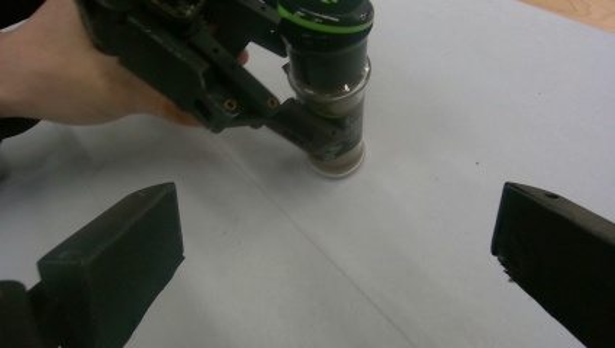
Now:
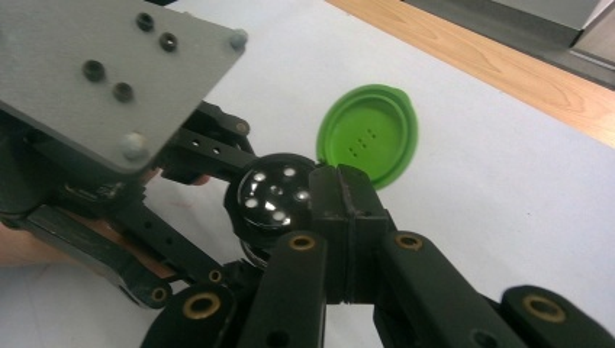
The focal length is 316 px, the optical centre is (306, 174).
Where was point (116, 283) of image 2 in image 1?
[193, 98]
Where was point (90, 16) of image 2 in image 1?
out of view
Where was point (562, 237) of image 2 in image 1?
[570, 109]
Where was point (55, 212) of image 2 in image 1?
[148, 24]
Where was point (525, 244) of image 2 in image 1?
[537, 117]
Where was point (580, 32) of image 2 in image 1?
out of view
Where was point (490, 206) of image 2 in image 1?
[503, 90]
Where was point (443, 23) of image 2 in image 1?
out of view
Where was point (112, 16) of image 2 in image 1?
out of view
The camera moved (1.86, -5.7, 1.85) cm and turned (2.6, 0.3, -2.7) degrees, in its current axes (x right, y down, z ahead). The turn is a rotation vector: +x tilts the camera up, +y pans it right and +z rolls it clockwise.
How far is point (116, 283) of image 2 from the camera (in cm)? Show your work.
Same point in image 1: (193, 98)
Lens distortion: small
With the camera's turn undone = (193, 98) rotated by (-2.6, -0.3, 2.7) degrees = (196, 108)
Parallax in y = 108 - 283 = -175 px
Pixels from centre = 108 - 174 = -66 px
Depth = (focal length · move down - pixels from centre · move ahead) / parallax = (316 · (-5.7) - (-66) · 1.85) / (-175) = (-1801.2 - (-122.1)) / (-175) = -1679.1 / (-175) = 9.6 cm
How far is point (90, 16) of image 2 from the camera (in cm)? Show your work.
Same point in image 1: out of view, so can't triangulate
Estimated depth ≈ 6.3 cm
